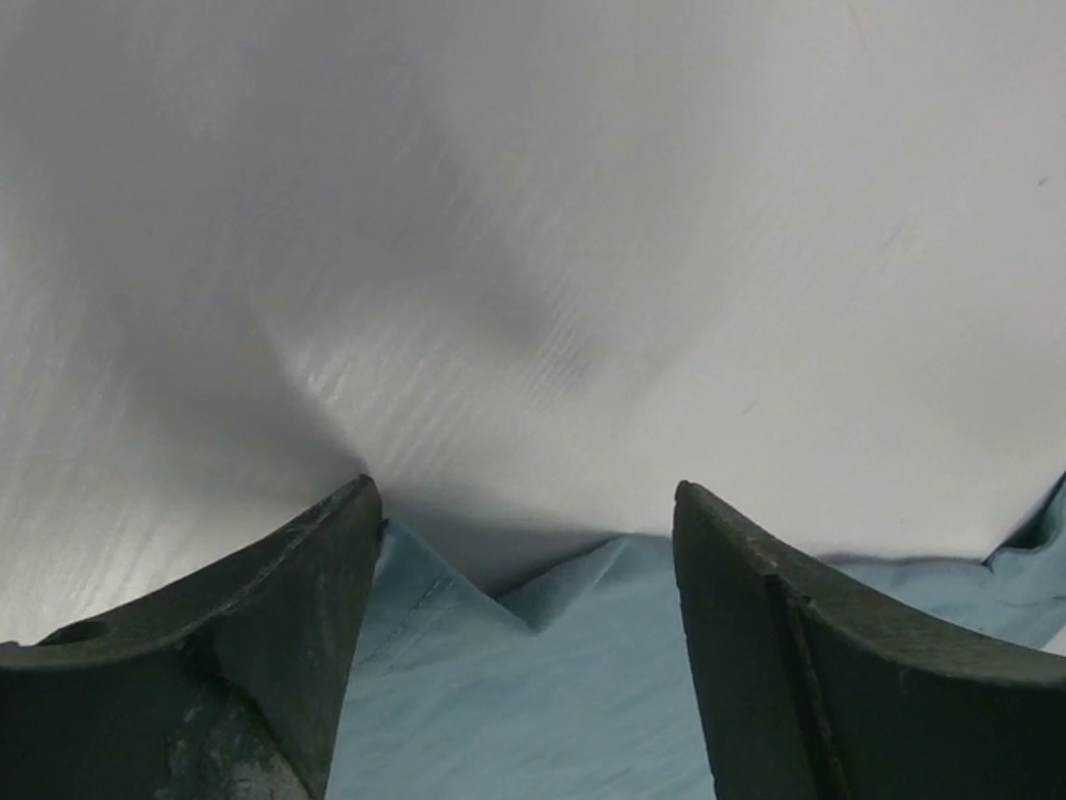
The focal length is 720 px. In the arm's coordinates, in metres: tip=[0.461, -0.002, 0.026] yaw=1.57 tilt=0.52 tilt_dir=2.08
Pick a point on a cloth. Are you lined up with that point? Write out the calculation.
Cloth: pixel (522, 699)
Where the gripper would land: (493, 451)
Offset right in the image: about 0.011 m
Offset up in the image: about -0.112 m
Image right, in the arm's axes = (cos(yaw), sin(yaw)) = (cos(1.57), sin(1.57)) = (0.001, 1.000)
Image up, in the arm's axes = (-sin(yaw), cos(yaw)) = (-1.000, 0.001)
Move = offset right * image right + offset up * image up = 0.011 * (0.001, 1.000) + (-0.112) * (-1.000, 0.001) = (0.112, 0.011) m
Target = tip + move = (0.461, -0.002) + (0.112, 0.011) = (0.573, 0.009) m
Distance to move = sqrt(0.112^2 + 0.011^2) = 0.113 m
Lined up (within 0.02 m)? 0.113 >= 0.02, so no
